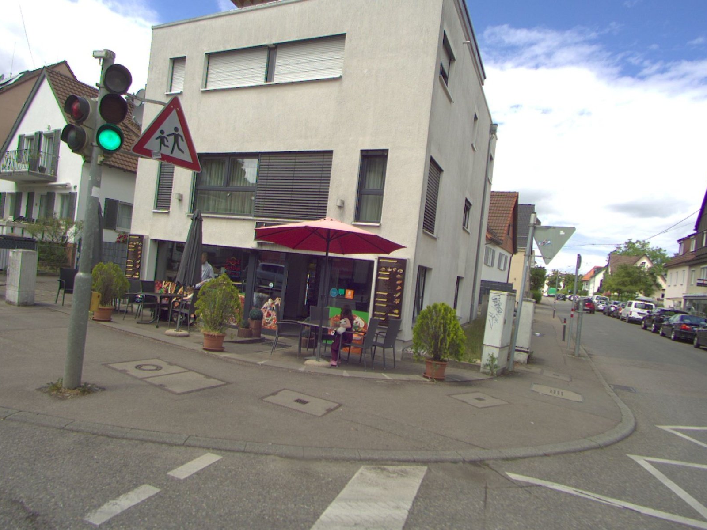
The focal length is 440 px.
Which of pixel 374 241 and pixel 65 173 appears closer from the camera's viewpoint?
pixel 374 241

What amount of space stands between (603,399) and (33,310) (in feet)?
36.4

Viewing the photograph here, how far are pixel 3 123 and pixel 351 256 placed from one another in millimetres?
28815

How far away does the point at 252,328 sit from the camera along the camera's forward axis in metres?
10.5

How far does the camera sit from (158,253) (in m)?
13.0

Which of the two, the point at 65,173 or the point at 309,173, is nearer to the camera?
the point at 309,173

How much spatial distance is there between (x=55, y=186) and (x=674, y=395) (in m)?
23.4

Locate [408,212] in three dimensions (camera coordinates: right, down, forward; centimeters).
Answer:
(120, -111, 965)

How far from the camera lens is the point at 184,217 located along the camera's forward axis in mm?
12284

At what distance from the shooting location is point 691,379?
1088 cm

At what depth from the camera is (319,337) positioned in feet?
28.8

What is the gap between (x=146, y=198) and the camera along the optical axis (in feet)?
42.5

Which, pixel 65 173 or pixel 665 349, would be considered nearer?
pixel 665 349

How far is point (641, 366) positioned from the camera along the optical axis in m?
12.4

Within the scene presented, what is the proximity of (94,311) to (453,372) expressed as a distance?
639cm

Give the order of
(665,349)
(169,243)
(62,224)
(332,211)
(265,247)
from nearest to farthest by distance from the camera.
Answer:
(332,211) → (265,247) → (169,243) → (665,349) → (62,224)

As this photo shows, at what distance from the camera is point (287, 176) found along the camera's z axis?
11.1 metres

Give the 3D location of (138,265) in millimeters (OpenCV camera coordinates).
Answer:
(-6345, 4, 12647)

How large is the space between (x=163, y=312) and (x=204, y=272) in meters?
1.50

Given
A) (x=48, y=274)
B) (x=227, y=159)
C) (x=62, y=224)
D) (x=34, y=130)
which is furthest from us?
(x=34, y=130)

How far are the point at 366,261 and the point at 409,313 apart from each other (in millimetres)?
1613

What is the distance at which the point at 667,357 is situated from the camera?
15064 mm

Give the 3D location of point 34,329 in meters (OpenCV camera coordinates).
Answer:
(-5.36, 1.04, 7.13)
